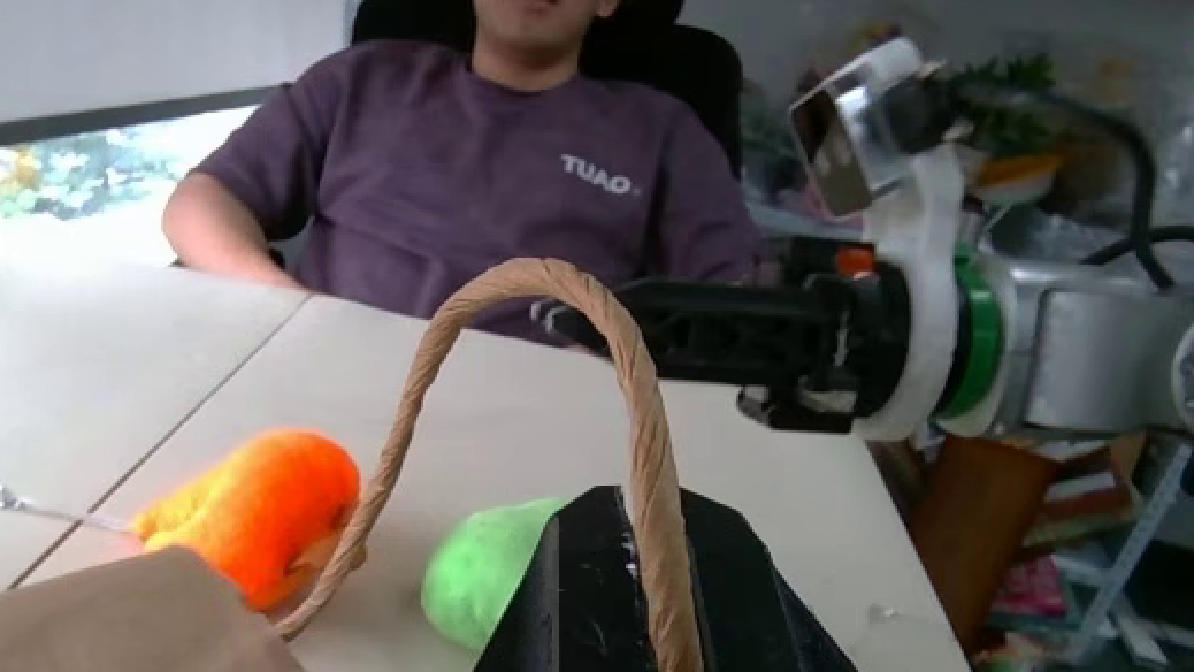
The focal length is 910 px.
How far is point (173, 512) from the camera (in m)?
0.38
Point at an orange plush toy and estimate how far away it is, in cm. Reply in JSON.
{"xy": [261, 516], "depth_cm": 34.8}
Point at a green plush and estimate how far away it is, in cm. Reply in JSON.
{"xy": [477, 571], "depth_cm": 34.5}
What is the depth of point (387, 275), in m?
0.90
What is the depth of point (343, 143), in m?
0.92
